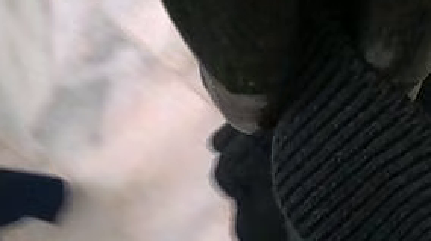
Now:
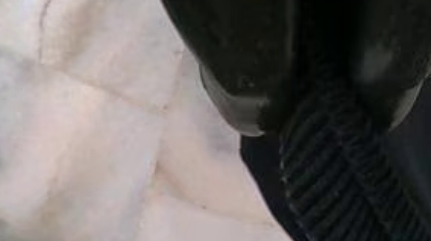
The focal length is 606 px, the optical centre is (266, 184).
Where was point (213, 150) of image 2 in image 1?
hidden
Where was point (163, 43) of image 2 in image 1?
hidden
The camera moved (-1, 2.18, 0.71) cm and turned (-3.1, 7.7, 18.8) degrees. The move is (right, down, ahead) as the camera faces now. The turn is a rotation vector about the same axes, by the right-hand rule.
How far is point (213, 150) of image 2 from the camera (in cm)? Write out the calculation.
Same point in image 1: hidden, so can't triangulate
Estimated depth ≈ 84.4 cm
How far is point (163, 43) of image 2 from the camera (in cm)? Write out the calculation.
Same point in image 1: hidden, so can't triangulate
Estimated depth ≈ 81.0 cm
